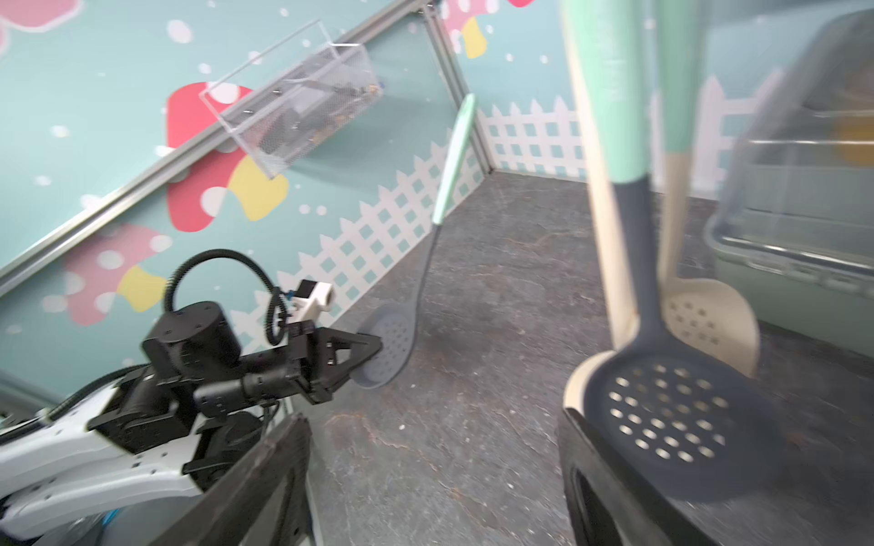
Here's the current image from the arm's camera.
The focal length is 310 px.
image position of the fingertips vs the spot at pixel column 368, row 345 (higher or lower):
lower
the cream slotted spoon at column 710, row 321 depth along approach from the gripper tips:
13.5 centimeters
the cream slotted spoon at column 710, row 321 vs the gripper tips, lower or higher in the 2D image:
higher
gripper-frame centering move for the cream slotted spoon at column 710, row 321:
right 21.8 centimeters and down 5.7 centimeters
